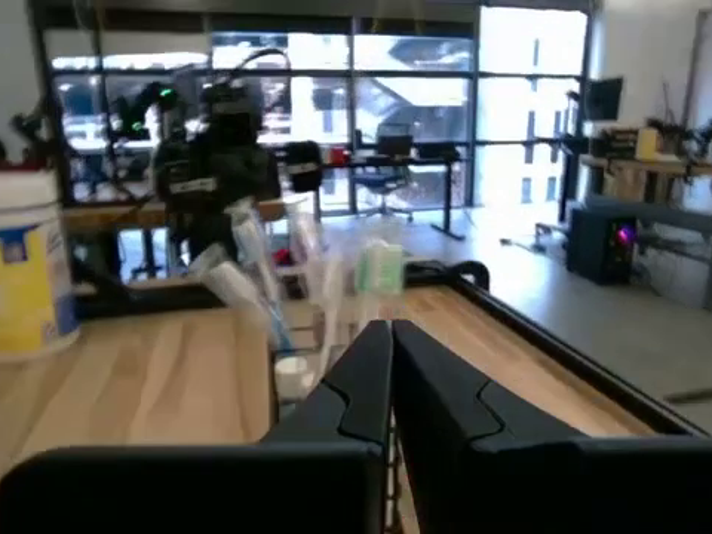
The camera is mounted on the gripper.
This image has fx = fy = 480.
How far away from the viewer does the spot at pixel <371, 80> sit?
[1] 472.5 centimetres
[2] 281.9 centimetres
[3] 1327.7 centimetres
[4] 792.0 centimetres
1
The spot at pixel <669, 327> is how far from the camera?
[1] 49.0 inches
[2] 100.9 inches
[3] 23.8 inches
2
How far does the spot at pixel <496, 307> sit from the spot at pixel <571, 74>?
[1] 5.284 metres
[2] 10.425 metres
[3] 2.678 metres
1
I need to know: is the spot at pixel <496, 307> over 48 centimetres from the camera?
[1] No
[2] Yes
2
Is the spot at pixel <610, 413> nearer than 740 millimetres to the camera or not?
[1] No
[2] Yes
2
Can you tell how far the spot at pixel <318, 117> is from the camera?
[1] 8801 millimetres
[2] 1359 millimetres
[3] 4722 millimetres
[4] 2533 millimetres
3
